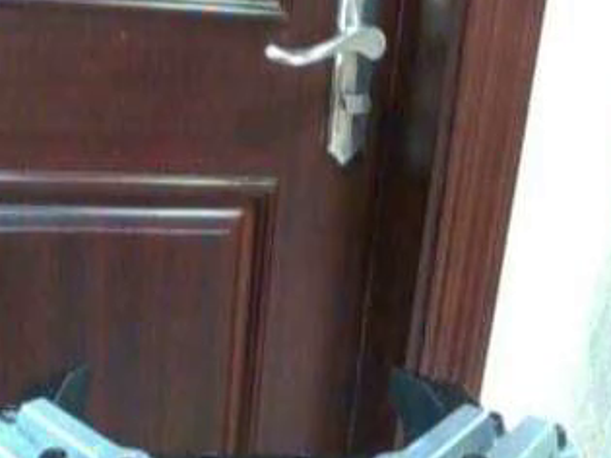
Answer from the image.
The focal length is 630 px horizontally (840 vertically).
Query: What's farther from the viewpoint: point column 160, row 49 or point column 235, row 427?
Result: point column 235, row 427
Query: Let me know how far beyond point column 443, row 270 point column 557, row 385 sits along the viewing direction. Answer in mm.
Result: 103
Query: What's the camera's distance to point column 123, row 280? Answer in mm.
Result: 674
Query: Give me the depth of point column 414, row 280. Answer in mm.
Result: 670
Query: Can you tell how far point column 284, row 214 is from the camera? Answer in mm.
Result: 708
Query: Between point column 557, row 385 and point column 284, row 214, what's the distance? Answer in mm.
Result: 327
